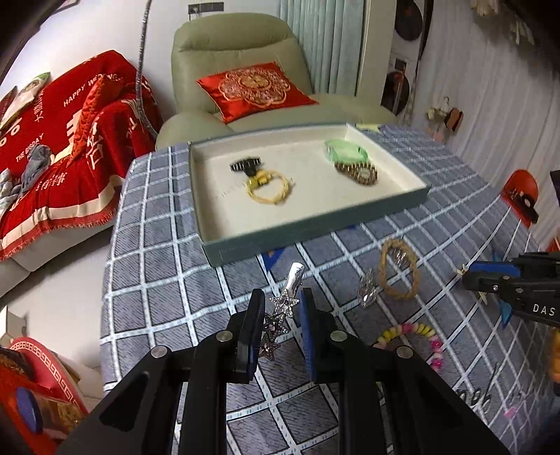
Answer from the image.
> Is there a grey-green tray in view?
Yep.
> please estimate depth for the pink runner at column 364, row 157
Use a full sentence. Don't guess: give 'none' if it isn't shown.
none
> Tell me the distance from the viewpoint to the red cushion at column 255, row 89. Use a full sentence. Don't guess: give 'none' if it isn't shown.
Measured from the camera, the red cushion at column 255, row 89 is 0.723 meters away.
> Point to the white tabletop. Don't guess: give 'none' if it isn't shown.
none
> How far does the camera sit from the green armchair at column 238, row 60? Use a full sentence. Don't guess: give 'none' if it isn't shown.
The distance from the camera to the green armchair at column 238, row 60 comes out to 0.812 meters.
